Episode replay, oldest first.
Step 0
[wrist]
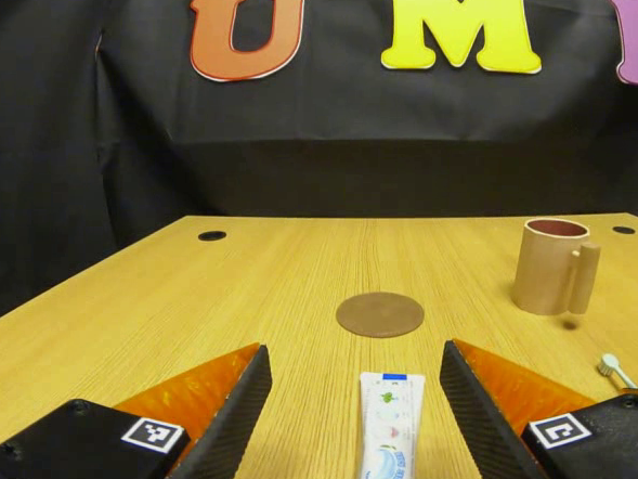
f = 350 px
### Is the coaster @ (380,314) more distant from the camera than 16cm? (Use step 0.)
Yes.

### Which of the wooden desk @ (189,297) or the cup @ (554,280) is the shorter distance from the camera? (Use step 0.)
The cup.

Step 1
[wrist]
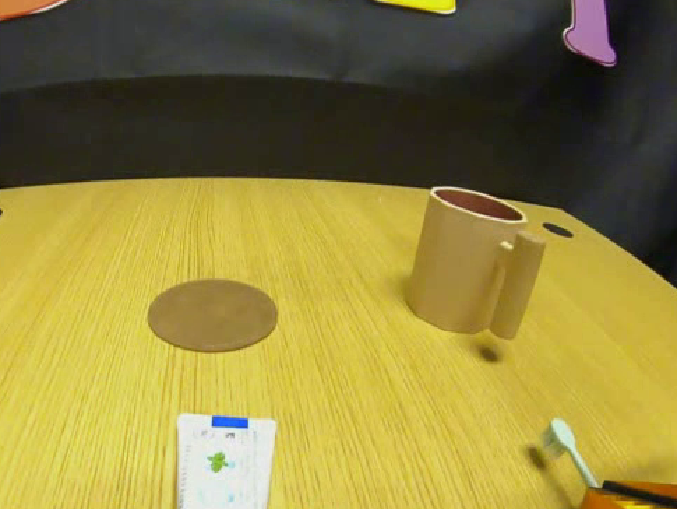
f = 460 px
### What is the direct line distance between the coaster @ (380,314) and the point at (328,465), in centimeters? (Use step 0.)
18.9cm.

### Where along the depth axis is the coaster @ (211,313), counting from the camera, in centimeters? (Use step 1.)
28.9cm.

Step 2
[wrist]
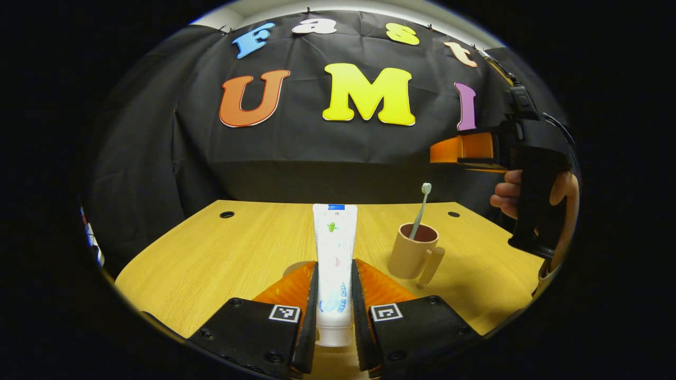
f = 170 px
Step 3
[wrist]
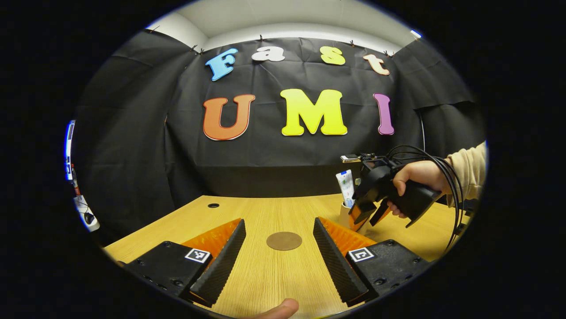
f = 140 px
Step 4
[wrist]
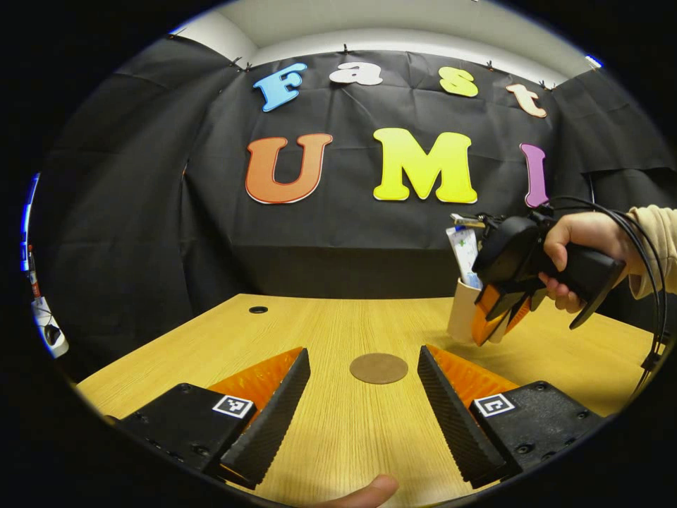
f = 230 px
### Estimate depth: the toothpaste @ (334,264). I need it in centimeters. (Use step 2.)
12.6cm.

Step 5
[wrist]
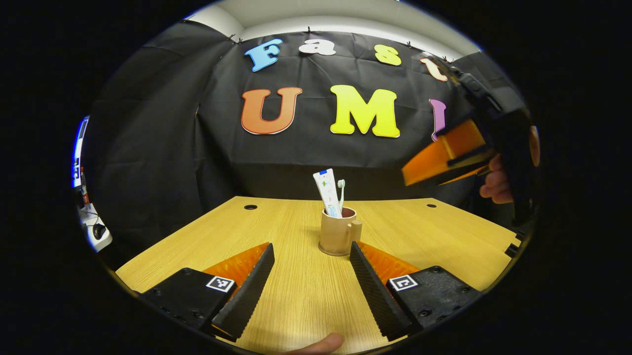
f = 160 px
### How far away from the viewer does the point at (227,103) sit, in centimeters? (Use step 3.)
64.2cm.

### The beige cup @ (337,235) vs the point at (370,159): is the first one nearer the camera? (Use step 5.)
Yes.

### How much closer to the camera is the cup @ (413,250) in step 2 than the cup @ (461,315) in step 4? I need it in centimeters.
7.4cm.

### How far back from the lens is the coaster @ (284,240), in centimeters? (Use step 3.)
30.4cm.

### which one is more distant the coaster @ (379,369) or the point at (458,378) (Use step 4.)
The coaster @ (379,369).

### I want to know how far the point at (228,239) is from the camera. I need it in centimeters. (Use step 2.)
33.1cm.

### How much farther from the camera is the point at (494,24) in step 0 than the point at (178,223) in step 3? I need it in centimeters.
18.4cm.

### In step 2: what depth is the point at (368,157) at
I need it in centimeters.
55.5cm.

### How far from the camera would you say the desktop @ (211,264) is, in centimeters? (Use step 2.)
23.7cm.

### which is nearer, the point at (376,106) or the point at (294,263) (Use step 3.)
The point at (294,263).

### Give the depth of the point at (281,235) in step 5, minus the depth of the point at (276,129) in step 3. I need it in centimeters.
-28.8cm.

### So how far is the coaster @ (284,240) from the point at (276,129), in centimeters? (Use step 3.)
53.5cm.

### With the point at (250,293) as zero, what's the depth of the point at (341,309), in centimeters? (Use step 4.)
-13.6cm.

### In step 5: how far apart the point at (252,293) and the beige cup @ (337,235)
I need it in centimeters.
23.8cm.

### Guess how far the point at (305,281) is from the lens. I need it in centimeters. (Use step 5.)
21.5cm.

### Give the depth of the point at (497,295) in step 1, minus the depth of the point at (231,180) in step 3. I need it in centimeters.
-33.9cm.

